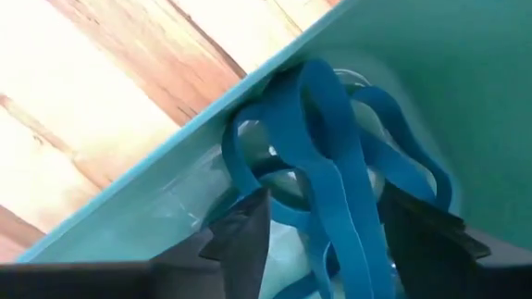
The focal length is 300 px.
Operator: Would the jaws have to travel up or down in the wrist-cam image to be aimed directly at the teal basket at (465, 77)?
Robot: up
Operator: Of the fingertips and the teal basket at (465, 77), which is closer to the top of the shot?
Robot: the teal basket at (465, 77)
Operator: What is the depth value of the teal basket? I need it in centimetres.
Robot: 12.3 centimeters
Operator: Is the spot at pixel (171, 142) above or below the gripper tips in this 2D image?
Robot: above
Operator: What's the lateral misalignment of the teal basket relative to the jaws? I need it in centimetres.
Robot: right 5.7 centimeters
